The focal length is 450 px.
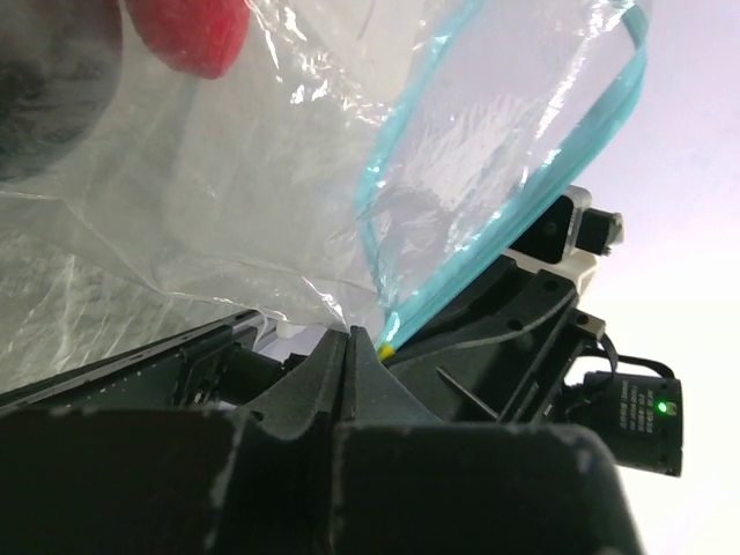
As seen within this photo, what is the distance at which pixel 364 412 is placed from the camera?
0.256ft

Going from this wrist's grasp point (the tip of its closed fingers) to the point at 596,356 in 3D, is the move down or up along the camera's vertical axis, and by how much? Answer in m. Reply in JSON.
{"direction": "down", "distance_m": 0.024}

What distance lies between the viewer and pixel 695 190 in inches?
28.85

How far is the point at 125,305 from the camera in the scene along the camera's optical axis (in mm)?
285

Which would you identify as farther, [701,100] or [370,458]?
[701,100]

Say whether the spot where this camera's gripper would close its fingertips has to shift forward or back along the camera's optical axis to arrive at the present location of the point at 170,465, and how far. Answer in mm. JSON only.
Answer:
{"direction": "back", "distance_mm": 118}

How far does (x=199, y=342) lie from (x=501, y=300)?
11.70 inches

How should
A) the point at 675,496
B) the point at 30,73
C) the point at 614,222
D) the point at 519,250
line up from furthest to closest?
the point at 675,496 → the point at 519,250 → the point at 614,222 → the point at 30,73

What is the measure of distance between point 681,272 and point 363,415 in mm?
848

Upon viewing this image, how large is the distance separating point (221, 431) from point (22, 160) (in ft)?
0.65

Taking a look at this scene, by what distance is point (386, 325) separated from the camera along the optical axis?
17.0cm

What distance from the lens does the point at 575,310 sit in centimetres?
22.9

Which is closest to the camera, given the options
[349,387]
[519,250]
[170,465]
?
[170,465]

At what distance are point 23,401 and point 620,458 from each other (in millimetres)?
323

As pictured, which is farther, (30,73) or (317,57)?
(317,57)

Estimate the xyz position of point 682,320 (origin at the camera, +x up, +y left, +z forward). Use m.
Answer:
(-0.068, -0.527, 0.751)

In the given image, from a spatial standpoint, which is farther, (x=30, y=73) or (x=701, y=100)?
(x=701, y=100)

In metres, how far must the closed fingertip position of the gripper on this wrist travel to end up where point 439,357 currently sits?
0.05

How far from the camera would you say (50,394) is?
242 millimetres

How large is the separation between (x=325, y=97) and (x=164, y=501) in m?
0.22

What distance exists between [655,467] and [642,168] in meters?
0.64

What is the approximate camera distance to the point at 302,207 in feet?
0.76

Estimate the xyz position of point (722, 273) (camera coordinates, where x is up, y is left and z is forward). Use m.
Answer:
(0.012, -0.583, 0.738)

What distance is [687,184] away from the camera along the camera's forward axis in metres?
0.73

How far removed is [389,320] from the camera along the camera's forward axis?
17.1 centimetres

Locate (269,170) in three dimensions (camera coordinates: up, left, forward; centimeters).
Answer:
(5.6, 5.0, 23.2)

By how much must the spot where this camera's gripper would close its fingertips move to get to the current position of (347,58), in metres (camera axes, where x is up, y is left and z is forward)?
(0.125, 0.004, 0.068)
